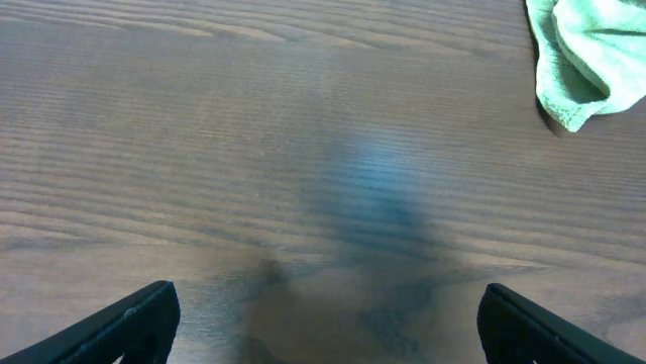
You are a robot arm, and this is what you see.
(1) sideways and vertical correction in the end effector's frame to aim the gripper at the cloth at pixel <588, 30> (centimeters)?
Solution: 24.2 centimeters to the right; 6.6 centimeters up
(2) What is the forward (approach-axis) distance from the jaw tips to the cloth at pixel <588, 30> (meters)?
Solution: about 0.258 meters
